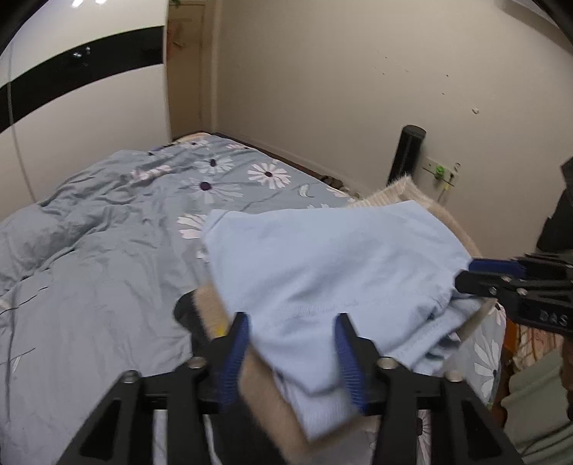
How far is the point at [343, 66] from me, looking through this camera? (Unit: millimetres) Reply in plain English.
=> The z-distance from the camera to the point at [343, 66] is 1504 millimetres.
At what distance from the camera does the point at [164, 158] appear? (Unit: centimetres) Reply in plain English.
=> In camera coordinates, the point at [164, 158] has a depth of 81.7 centimetres.
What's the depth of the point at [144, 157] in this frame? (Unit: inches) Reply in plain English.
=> Along the camera's viewing axis, the point at [144, 157] is 31.6 inches out.
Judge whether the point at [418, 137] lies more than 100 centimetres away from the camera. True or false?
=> true
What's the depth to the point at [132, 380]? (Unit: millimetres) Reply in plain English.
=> From the viewpoint of this photo, the point at [132, 380] is 58 millimetres away.
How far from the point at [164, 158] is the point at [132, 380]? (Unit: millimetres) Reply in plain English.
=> The Euclidean distance from the point at [132, 380] to the point at [164, 158] measures 940 millimetres.
